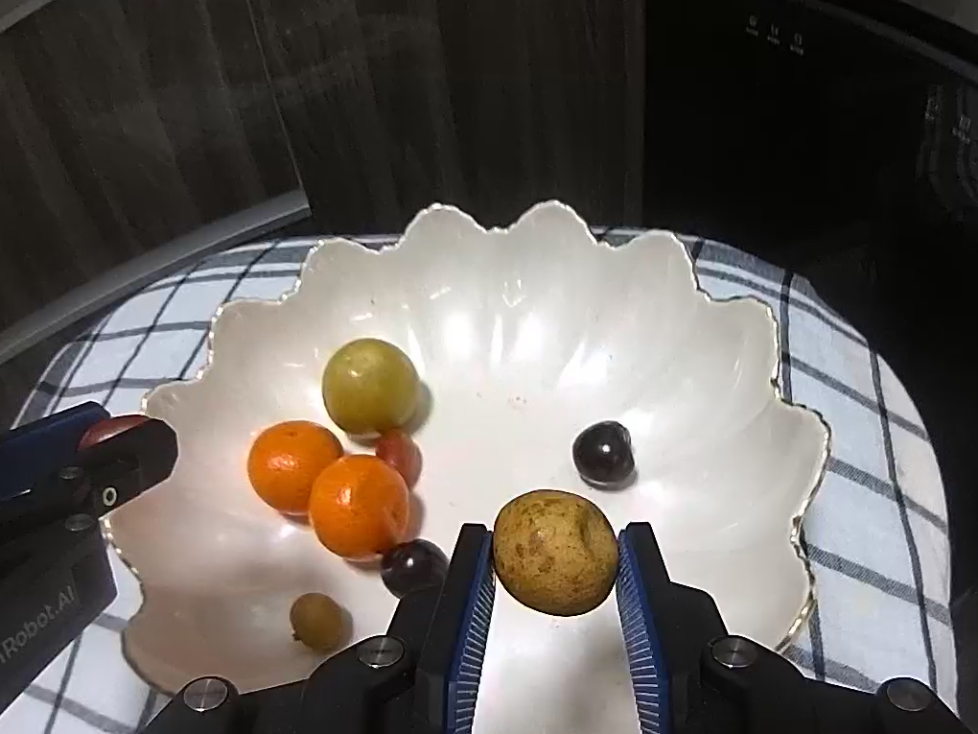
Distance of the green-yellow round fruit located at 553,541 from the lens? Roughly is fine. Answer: 4 in.
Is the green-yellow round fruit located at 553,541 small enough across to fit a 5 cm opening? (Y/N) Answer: Y.
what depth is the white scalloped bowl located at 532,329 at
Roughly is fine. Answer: The depth is 12 in.
